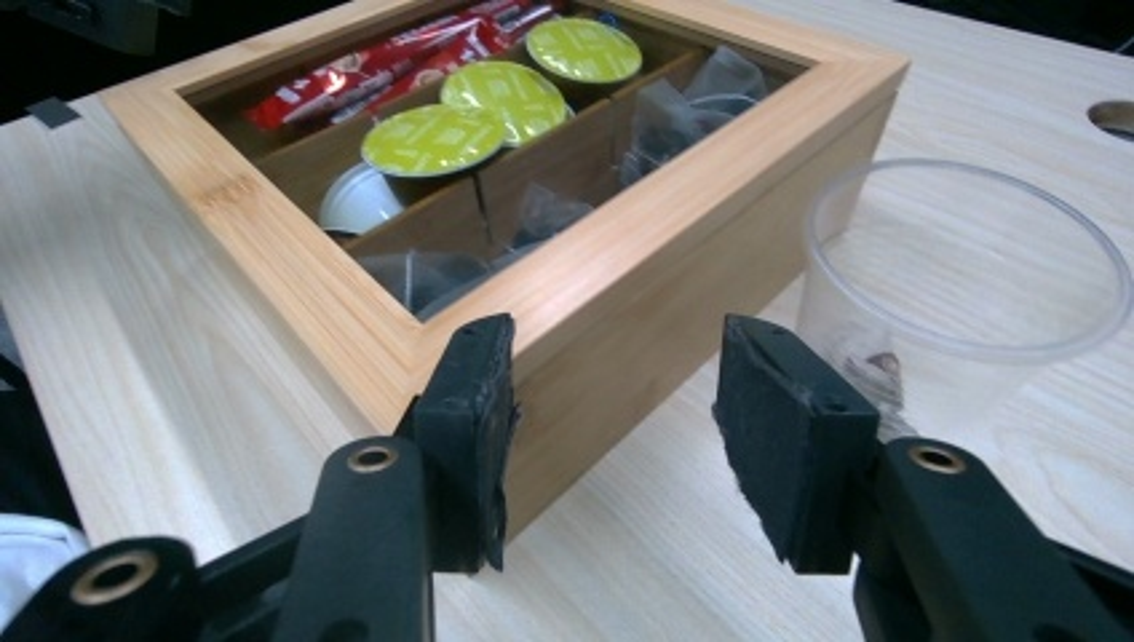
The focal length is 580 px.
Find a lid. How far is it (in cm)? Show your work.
Location: (431, 140)
Endpoints: (365, 140), (501, 140)
Span in the image = 501 - 365 = 136 px
Actual span: about 5.1 cm
Depth = focal length * actual span / span in the image = 580 * 5.1 / 136 = 21.8 cm
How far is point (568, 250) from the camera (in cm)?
15.8
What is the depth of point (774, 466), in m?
0.080
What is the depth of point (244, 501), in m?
0.208
